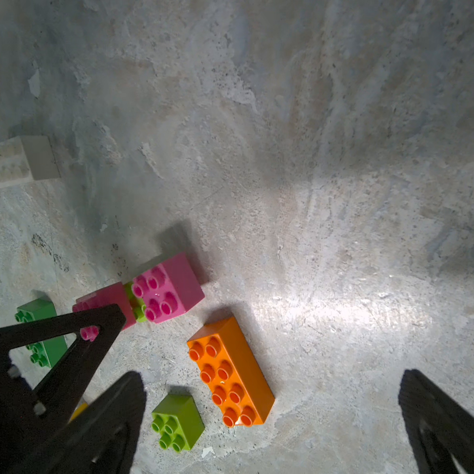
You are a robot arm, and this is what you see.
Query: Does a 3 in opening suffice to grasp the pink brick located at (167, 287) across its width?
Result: Yes
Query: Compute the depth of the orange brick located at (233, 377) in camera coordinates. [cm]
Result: 17.4
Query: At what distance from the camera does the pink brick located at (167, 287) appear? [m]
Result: 0.163
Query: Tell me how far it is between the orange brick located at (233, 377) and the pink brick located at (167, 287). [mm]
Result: 70
